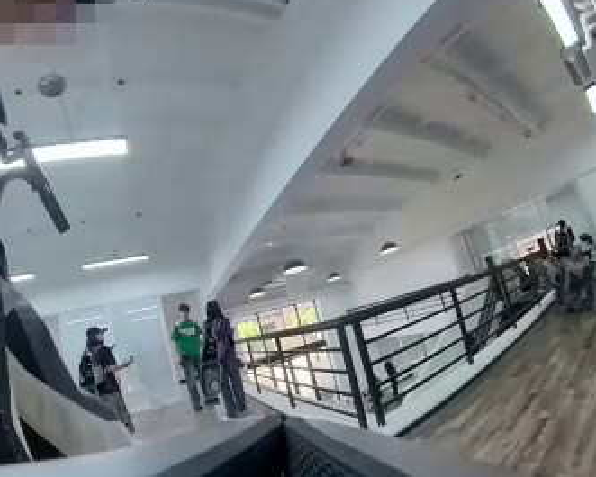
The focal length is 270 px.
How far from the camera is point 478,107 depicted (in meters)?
3.955

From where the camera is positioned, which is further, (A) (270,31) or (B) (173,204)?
(B) (173,204)

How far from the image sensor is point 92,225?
425.7 cm

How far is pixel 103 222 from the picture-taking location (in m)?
4.282

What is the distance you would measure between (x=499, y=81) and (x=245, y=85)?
11.441ft

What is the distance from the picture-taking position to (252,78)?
2.575m

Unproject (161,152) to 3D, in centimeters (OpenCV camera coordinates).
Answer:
(-179.3, -118.9, 336.9)

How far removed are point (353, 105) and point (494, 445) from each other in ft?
7.032

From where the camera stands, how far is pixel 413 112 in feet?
13.171

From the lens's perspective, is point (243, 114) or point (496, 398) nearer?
point (496, 398)

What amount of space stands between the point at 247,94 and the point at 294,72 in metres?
0.933

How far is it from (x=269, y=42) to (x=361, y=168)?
3.490 meters

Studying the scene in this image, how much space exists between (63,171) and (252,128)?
2600mm

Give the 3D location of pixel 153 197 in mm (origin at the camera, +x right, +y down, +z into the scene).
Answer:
(-2355, -732, 4188)

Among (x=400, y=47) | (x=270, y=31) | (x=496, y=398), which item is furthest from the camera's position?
(x=270, y=31)

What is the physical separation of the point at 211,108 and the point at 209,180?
4.897 ft

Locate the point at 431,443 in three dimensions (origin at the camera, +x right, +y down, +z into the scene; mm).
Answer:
(912, 1330, 1400)

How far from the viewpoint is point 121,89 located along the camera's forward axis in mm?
2315

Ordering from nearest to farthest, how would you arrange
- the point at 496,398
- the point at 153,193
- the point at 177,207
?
1. the point at 496,398
2. the point at 153,193
3. the point at 177,207

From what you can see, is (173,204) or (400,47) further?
(173,204)

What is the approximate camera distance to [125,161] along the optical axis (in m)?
3.249

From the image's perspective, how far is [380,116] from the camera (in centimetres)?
393.5

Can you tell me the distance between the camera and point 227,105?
3023 mm
